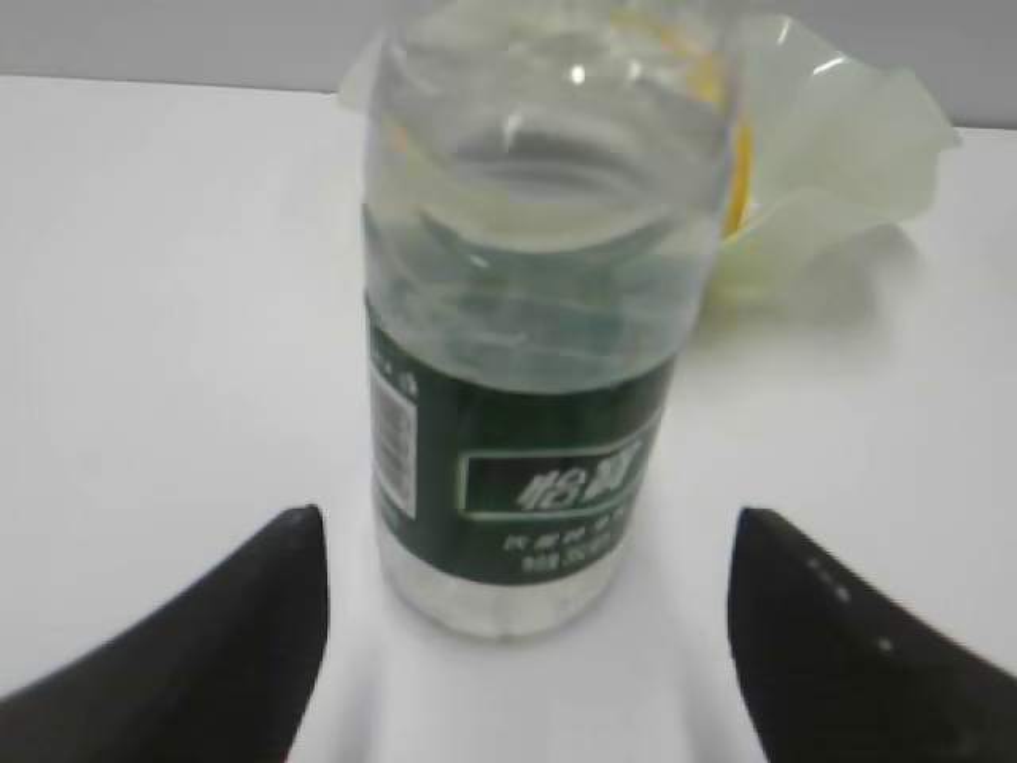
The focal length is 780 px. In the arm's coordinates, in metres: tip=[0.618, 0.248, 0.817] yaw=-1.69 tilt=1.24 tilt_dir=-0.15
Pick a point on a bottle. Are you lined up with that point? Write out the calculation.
Bottle: pixel (549, 364)
Spot straight below the gripper: (494, 742)
Error right in the image ≈ 0.000 m
Error up in the image ≈ 0.021 m
Image right, in the arm's axes = (cos(yaw), sin(yaw)) = (cos(-1.69), sin(-1.69)) = (-0.119, -0.993)
Image up, in the arm's axes = (-sin(yaw), cos(yaw)) = (0.993, -0.119)
Move = error right · image right + error up · image up = 0.000 · (-0.119, -0.993) + 0.021 · (0.993, -0.119) = (0.021, -0.002) m
New position = tip + move = (0.618, 0.248) + (0.021, -0.002) = (0.639, 0.246) m
Length of the move = √(0.021² + (-0.002)²) = 0.021 m
Lined up (within 0.02 m)? 0.021 ≥ 0.02, so no
